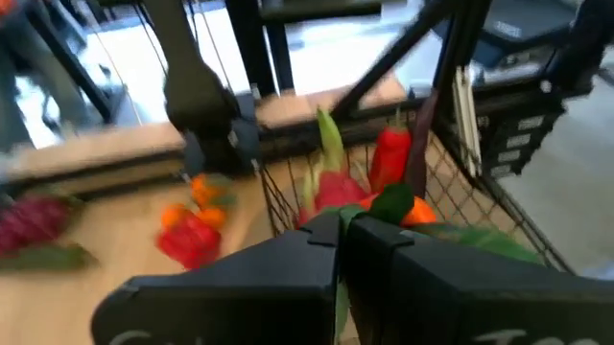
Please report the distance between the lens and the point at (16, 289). approx. 0.409 meters
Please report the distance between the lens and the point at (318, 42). approx. 2.096 meters
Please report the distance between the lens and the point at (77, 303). approx. 0.390 meters
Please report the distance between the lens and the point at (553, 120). approx. 0.542 meters
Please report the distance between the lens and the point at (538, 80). approx. 0.553 meters
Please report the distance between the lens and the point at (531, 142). approx. 0.582 meters
